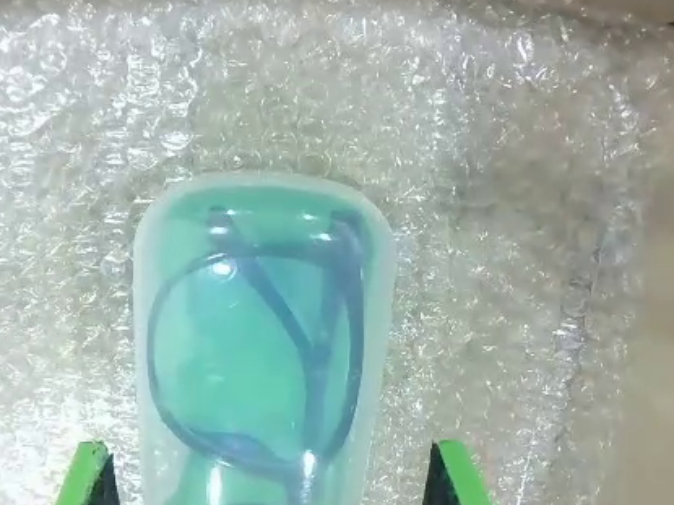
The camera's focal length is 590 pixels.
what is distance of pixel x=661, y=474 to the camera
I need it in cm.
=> Roughly 14.4 cm
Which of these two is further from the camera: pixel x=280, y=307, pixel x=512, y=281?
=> Pixel x=512, y=281
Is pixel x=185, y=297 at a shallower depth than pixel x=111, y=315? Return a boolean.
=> True
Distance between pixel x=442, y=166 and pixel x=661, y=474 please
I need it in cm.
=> Roughly 10.9 cm
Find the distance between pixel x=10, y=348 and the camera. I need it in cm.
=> Roughly 14.9 cm
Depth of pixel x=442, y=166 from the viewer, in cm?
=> Roughly 15.0 cm
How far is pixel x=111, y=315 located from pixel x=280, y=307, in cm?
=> Roughly 5.2 cm
